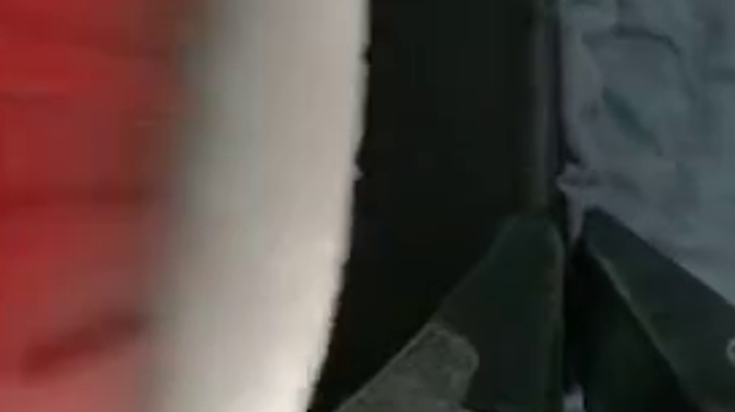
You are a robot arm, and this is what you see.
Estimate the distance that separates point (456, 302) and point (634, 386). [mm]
approximately 17mm
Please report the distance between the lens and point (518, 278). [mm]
approximately 85mm
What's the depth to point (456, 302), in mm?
approximately 81mm
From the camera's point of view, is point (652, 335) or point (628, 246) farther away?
point (628, 246)
